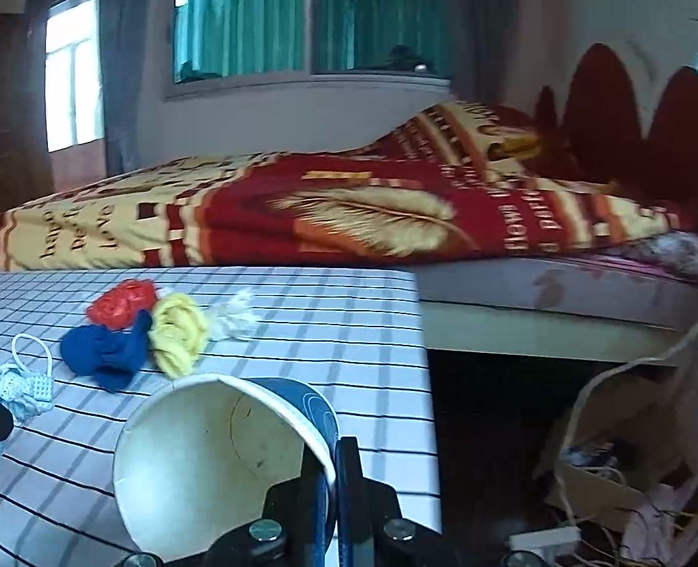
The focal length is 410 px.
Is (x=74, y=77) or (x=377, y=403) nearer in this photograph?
(x=377, y=403)

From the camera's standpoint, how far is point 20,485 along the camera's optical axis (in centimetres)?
20.3

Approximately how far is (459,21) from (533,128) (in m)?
0.805

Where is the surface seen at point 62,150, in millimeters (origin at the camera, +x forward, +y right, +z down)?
(2358, -2094, -1097)

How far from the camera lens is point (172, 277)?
606mm

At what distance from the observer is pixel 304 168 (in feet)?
3.577

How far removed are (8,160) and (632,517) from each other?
3.360 meters

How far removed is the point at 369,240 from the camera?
64.0 centimetres

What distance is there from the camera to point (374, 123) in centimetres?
196.1

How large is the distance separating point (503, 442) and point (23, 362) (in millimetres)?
944

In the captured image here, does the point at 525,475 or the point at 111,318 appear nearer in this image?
the point at 111,318

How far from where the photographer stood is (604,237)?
627 mm

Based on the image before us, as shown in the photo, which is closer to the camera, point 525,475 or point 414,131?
point 525,475

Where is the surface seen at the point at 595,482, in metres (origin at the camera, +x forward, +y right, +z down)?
(0.597, 0.484, 0.356)

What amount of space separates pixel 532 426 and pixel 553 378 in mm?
183

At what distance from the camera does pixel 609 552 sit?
0.526 metres

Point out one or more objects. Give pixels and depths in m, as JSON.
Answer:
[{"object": "bed", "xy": [321, 215], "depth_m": 0.661}, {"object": "blue paper cup", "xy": [216, 464], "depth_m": 0.121}, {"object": "cardboard box", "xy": [604, 484], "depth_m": 0.588}]

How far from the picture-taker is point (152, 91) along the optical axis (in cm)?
196.8
